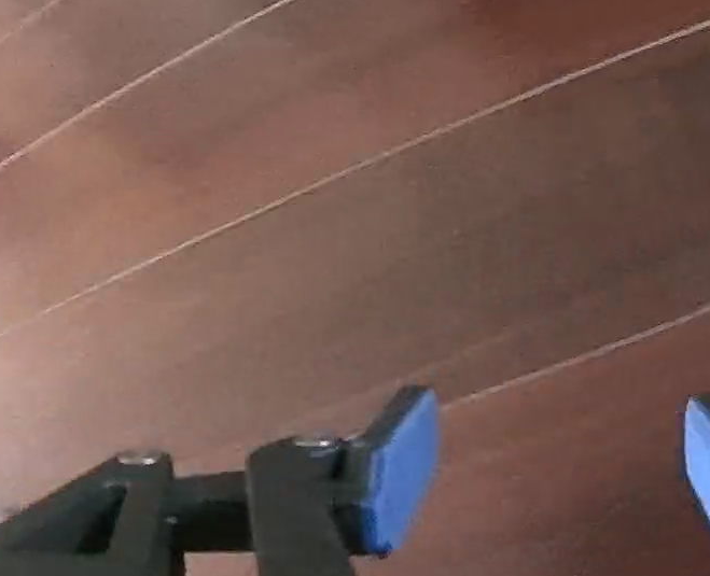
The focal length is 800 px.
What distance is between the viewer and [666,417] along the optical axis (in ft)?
1.231

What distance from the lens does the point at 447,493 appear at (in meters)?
0.417

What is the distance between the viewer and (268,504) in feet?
0.294

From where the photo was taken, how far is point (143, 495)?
3.69 inches
